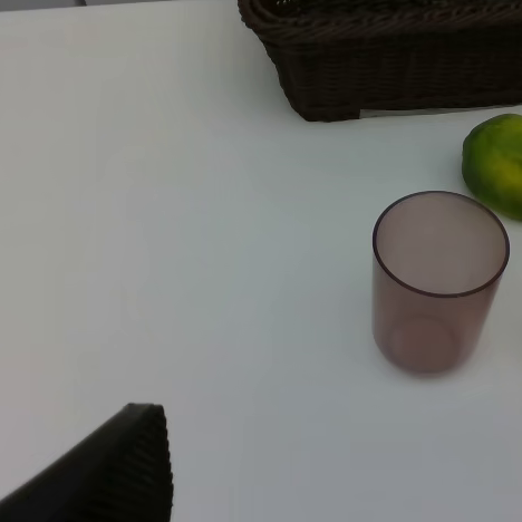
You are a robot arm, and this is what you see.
fingertips → the cup ... 243 mm
fingertips → the dark basket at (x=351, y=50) ... 372 mm
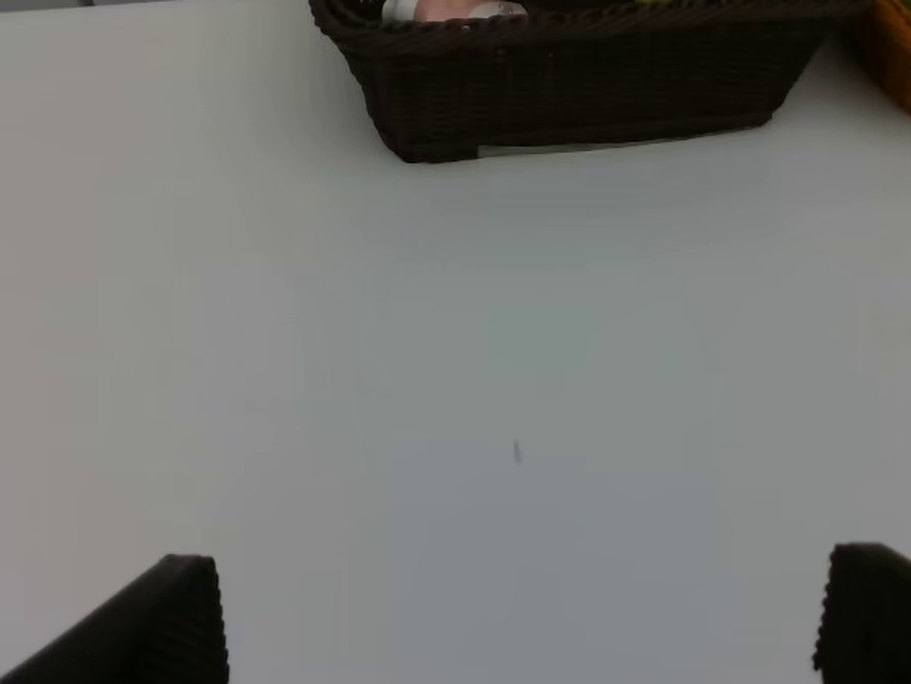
fingertips → the dark basket at (x=585, y=74) ... 392 mm
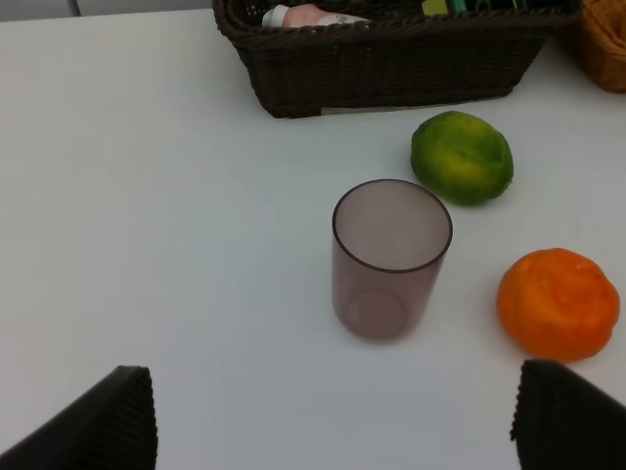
fingertips → the dark basket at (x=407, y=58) ... 394 mm
